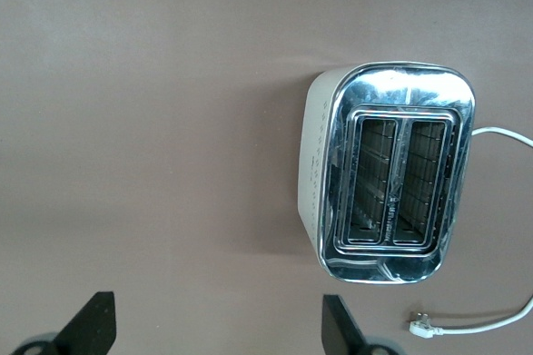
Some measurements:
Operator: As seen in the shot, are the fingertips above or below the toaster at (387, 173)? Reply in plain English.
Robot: The fingertips appear below the toaster at (387, 173) in the shot.
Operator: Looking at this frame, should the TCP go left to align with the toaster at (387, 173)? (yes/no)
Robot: No
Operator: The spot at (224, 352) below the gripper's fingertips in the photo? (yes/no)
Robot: Yes.
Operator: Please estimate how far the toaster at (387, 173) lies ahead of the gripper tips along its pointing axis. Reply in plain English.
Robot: The approach-axis offset between the TCP and the toaster at (387, 173) is 227mm.
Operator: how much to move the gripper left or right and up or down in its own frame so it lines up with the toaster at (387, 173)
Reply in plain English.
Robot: Aligning the claw with the toaster at (387, 173) in the gripper's own frame takes 170mm to the right and 34mm up.
